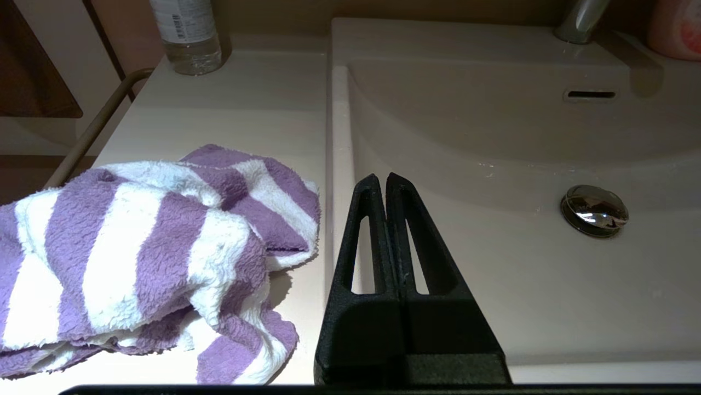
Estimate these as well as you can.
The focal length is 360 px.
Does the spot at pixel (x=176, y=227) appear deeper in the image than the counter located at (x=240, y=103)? No
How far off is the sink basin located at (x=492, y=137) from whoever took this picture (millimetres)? 439 millimetres
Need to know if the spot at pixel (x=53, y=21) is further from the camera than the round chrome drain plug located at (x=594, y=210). Yes
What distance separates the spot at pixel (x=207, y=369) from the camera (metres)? 0.198 metres
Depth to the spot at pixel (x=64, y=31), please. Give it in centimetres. 47.0 centimetres
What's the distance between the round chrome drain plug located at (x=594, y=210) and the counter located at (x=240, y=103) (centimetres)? 40.1 centimetres
